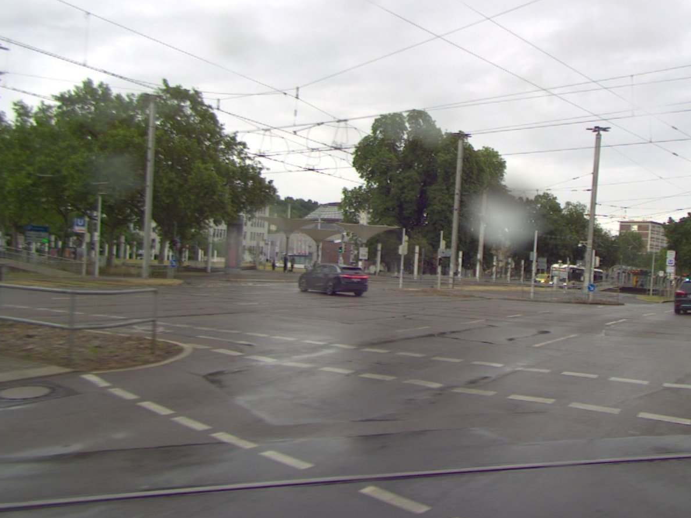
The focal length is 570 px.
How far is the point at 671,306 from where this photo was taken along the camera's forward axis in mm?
22794

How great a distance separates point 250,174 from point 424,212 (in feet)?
113

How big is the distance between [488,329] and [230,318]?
635 centimetres

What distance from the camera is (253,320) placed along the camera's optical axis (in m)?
14.3

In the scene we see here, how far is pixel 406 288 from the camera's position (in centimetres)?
3572

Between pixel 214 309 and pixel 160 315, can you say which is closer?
pixel 160 315

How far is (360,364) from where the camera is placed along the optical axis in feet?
27.4

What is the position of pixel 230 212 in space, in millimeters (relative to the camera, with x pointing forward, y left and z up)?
(47881, 9268, 3651)

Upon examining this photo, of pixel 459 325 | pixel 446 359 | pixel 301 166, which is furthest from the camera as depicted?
pixel 301 166

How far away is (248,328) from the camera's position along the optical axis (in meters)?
12.4

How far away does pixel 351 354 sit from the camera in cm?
914

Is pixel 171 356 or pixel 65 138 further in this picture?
pixel 65 138

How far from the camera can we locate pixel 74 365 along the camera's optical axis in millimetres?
7482

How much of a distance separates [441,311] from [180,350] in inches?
407

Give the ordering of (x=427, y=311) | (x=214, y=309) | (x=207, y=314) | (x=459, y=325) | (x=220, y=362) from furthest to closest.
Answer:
(x=427, y=311) > (x=214, y=309) > (x=207, y=314) > (x=459, y=325) > (x=220, y=362)

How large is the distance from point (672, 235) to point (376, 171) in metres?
37.8

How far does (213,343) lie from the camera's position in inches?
389

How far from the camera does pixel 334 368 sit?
7.87 metres

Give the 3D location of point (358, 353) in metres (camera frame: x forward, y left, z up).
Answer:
(9.36, -0.22, -1.48)

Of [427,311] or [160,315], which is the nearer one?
[160,315]

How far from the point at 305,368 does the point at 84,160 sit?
1534 inches

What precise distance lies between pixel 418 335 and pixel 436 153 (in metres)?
69.8

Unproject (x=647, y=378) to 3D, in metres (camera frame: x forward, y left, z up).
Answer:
(7.59, -4.19, -1.60)
